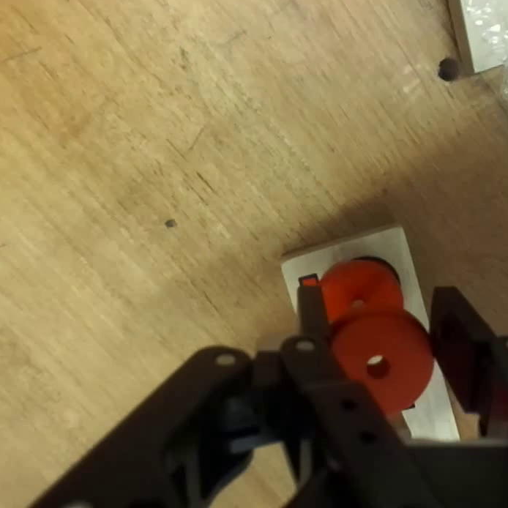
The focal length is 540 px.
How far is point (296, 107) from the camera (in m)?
0.223
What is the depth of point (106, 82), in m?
0.222
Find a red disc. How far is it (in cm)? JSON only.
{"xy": [379, 338], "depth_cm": 15.8}
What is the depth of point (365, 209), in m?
0.232
